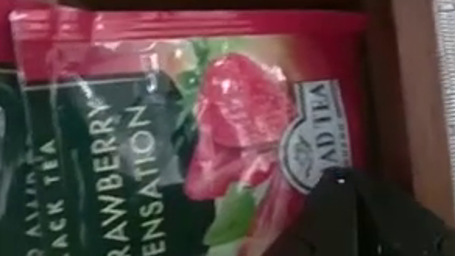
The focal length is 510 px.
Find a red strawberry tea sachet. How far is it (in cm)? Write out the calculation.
Position in the image: (203, 103)
Opposite edges: (61, 151), (362, 151)
Size in the image = 362 − 61 = 301 px
True size ≈ 5.8 cm
Distance from the camera = focal length × true size / size in the image = 510 × 5.8 / 301 = 9.8 cm
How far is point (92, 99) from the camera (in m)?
0.09
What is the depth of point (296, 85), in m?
0.10
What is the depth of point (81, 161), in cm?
9.2
